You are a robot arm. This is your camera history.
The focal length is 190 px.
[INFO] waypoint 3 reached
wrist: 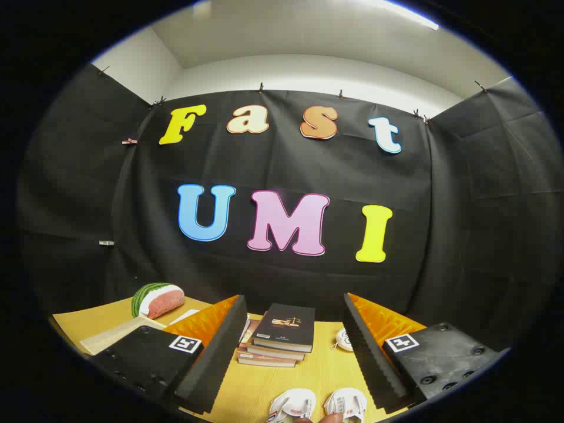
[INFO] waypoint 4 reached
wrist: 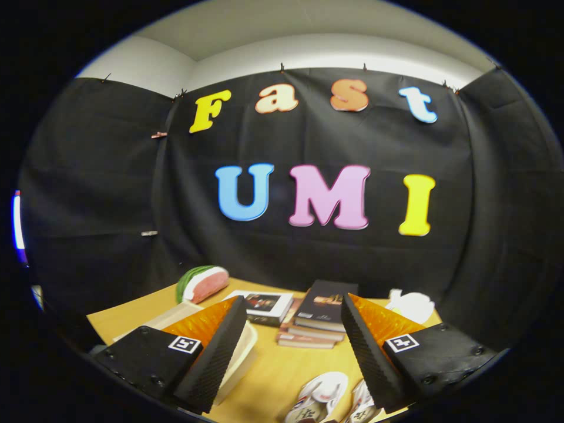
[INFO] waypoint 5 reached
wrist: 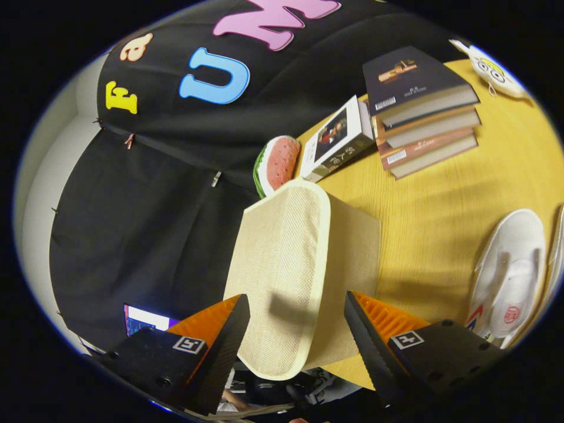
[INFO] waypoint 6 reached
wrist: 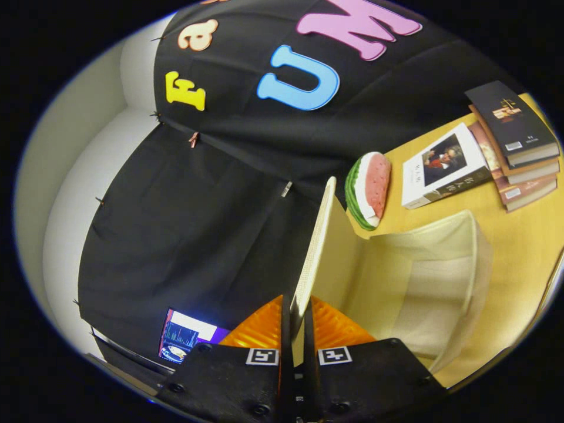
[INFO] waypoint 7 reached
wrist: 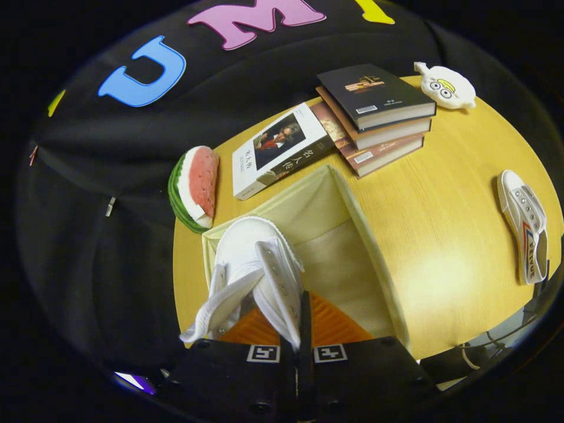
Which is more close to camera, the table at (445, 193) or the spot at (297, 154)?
the table at (445, 193)

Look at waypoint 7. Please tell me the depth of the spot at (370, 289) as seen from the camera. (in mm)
270 millimetres

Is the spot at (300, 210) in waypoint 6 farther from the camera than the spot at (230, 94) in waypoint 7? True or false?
true

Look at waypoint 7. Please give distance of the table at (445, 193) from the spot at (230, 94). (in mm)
717 millimetres

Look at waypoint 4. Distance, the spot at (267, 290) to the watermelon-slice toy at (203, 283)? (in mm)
279 millimetres

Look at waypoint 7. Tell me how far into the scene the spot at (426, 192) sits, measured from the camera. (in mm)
273 millimetres

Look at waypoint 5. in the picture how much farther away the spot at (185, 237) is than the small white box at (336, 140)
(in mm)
670 millimetres

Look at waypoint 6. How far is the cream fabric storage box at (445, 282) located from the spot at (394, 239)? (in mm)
172 millimetres

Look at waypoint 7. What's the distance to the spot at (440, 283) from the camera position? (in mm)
212 millimetres

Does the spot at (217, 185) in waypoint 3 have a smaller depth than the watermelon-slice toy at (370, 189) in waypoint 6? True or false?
false

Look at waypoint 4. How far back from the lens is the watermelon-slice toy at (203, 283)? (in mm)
681 millimetres

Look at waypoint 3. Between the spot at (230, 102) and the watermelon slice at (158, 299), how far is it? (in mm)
1290 millimetres

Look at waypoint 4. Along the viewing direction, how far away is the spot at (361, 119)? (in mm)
807 millimetres

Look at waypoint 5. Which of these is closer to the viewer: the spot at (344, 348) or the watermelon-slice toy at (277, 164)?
the spot at (344, 348)

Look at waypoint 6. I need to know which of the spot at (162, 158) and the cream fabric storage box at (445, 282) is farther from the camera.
the spot at (162, 158)

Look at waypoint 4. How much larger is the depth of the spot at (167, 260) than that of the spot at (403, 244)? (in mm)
415 millimetres

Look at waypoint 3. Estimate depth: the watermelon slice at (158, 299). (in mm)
551 millimetres

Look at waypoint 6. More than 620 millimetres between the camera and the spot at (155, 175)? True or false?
true

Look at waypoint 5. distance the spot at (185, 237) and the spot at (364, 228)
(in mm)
1078 millimetres

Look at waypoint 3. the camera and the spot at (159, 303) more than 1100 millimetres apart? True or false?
false

